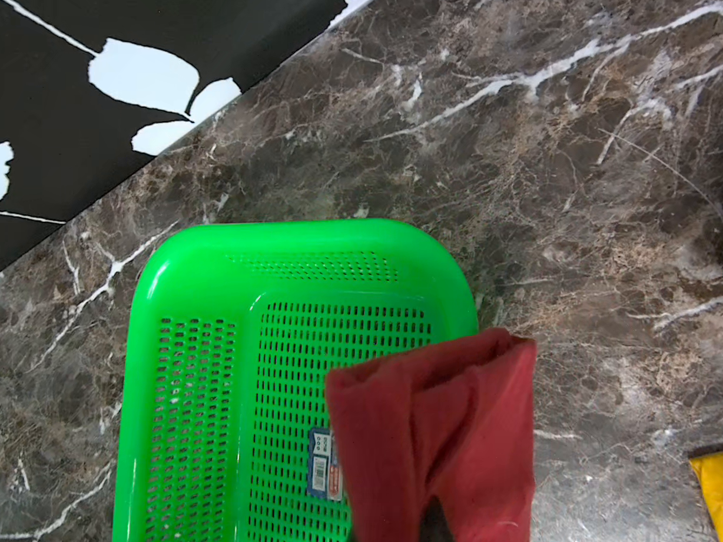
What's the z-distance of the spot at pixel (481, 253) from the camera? 12.3 inches
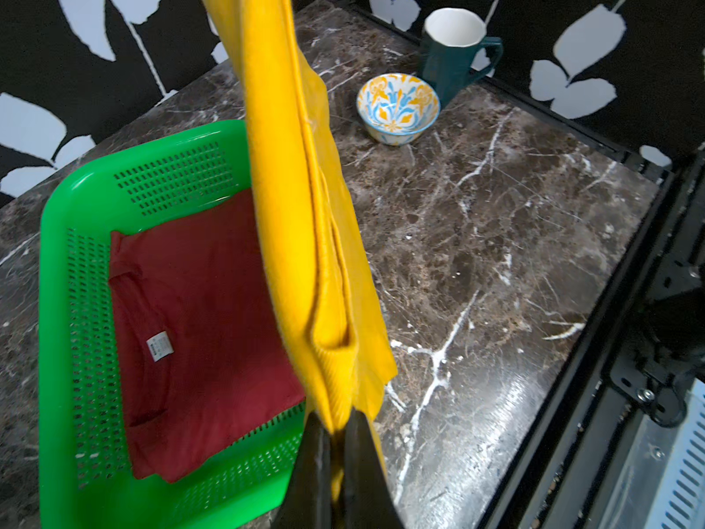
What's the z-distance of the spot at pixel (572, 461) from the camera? 12.9 inches
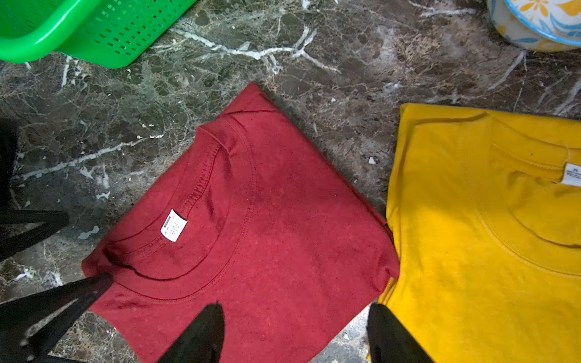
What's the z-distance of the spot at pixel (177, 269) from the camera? 9.3 inches
